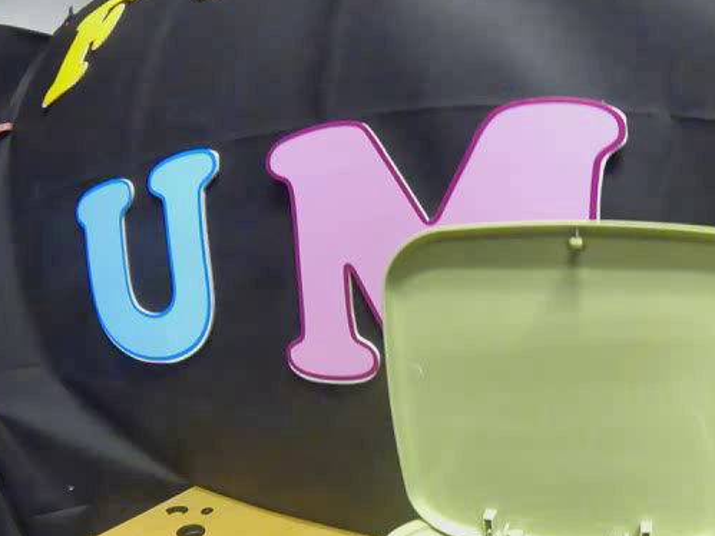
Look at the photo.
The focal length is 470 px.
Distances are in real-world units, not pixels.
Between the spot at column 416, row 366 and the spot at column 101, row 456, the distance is 90 centimeters.
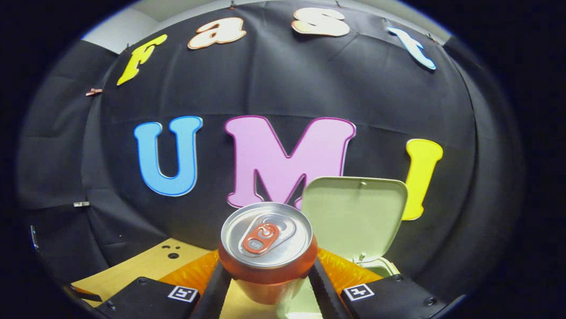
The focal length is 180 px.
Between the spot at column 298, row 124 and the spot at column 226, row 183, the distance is 28 centimeters.
